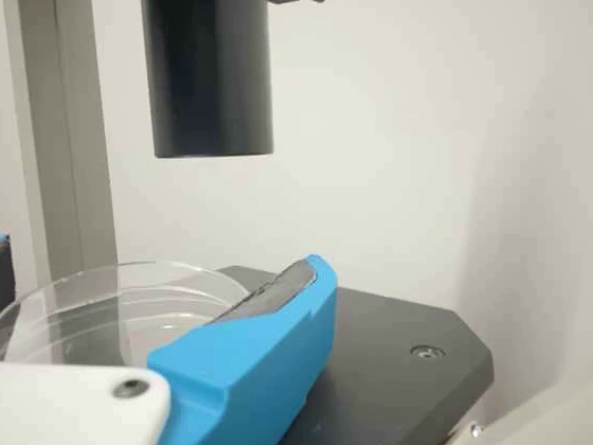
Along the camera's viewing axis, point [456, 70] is 14.0 inches out.
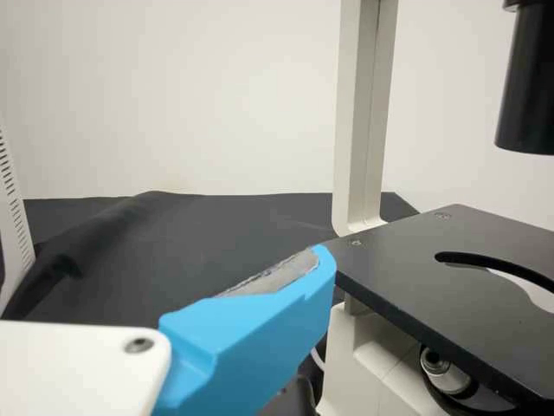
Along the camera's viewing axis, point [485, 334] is 7.3 inches out.
